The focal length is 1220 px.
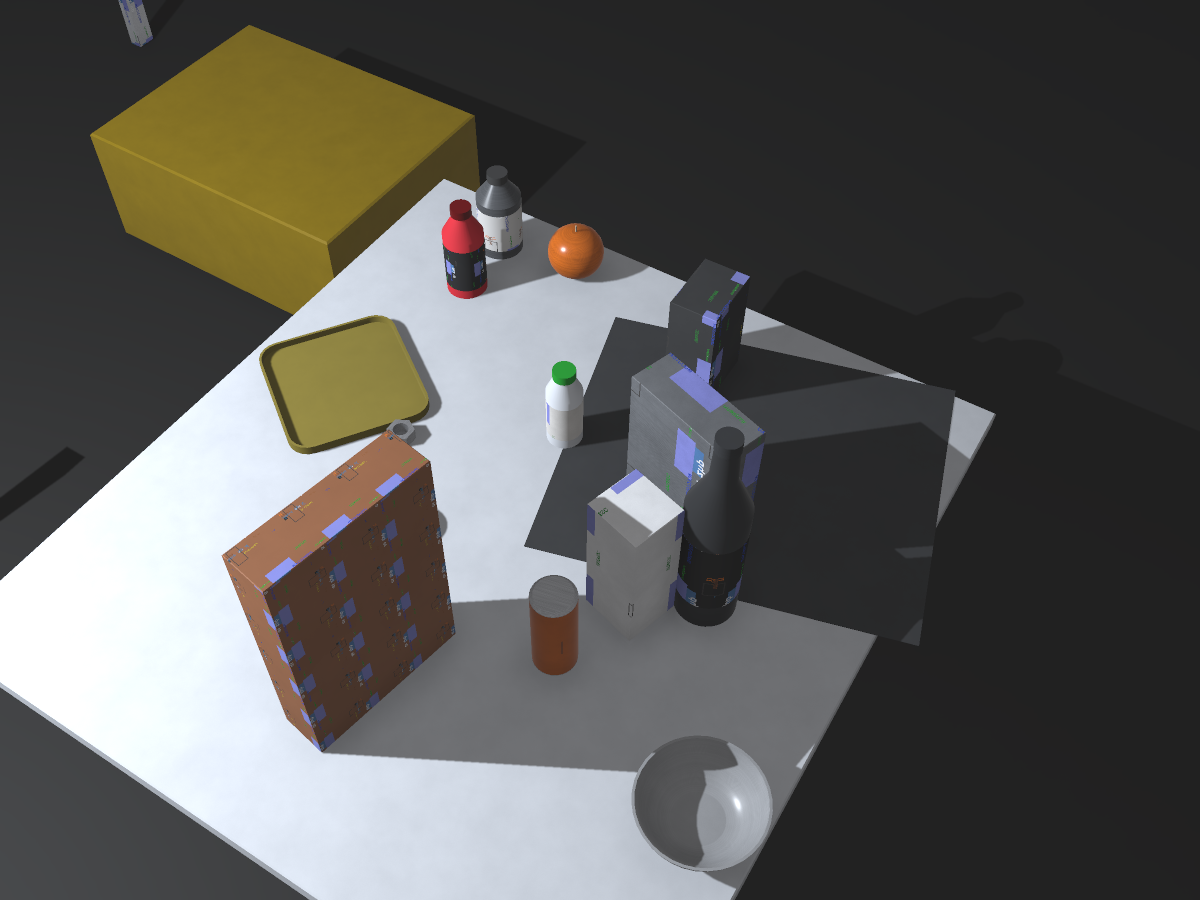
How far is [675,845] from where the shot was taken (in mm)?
1259

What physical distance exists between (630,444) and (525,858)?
1.648ft

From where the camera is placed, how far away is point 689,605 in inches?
55.35

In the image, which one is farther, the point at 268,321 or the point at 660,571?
the point at 268,321

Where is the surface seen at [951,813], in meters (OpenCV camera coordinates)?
(0.555, 0.574, 1.930)

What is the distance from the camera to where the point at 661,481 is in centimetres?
148.0

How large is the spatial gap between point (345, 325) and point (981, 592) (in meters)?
1.223

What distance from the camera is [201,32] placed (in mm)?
3257

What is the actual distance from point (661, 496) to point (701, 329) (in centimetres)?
31.8

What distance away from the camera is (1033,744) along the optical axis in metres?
2.006

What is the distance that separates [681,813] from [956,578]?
3.579 ft

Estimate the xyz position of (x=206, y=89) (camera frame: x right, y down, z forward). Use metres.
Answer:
(-0.851, -0.780, 2.644)

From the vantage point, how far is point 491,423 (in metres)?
1.619

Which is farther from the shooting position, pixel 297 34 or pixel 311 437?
pixel 297 34

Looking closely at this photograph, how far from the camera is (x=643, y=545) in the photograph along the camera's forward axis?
1.276 metres

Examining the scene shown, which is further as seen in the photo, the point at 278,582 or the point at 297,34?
the point at 297,34

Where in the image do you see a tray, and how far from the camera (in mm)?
(342,383), 1656 mm

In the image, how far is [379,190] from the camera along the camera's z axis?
8.010 feet
